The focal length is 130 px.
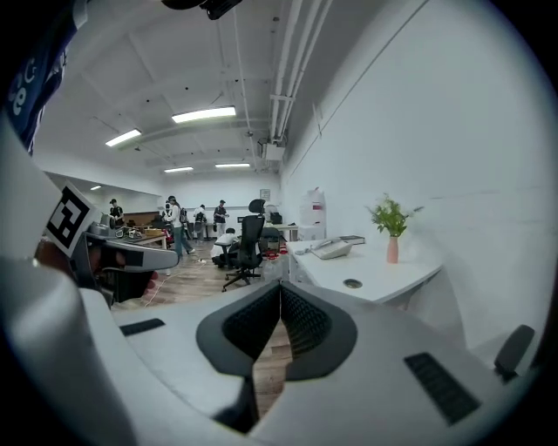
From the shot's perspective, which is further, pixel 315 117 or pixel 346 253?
pixel 315 117

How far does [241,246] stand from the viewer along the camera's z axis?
156.4 centimetres

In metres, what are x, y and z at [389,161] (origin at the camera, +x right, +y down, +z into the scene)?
(0.700, -0.354, 0.658)

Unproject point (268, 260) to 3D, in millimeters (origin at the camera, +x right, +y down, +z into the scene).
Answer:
(-142, 553, 1606)

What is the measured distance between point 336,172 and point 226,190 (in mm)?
4856

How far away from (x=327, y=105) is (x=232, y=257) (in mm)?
2380

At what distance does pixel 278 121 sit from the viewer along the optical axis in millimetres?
2330

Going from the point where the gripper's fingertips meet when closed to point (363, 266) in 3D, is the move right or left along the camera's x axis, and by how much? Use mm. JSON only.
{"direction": "right", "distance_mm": 398}

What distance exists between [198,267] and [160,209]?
4669 mm

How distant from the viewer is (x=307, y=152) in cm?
225.2

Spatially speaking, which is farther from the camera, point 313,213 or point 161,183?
point 161,183

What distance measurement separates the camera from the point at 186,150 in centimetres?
392.8

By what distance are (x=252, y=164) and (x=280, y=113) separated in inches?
127.86

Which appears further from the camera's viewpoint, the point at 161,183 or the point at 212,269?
the point at 161,183

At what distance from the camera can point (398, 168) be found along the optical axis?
60.2 centimetres

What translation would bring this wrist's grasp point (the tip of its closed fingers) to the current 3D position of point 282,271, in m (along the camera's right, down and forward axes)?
(0.042, 0.665, 1.558)

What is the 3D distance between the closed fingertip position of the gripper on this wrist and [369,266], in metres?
0.627

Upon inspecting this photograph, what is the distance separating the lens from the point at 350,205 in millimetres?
1140

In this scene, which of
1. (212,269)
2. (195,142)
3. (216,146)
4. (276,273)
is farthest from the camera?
(216,146)

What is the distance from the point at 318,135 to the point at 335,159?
25.00 inches

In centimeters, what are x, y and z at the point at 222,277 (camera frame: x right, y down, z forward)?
(-98.7, 105.5, 207.6)

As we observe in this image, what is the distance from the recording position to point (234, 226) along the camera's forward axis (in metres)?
5.264

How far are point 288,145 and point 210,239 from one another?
4.710 meters

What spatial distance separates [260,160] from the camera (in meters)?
5.113

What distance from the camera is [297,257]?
746 millimetres

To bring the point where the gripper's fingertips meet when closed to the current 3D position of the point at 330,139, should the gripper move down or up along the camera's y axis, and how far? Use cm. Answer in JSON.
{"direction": "up", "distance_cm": 98.9}

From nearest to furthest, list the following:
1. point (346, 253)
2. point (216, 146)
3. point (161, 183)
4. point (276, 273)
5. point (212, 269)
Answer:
point (346, 253), point (276, 273), point (212, 269), point (216, 146), point (161, 183)
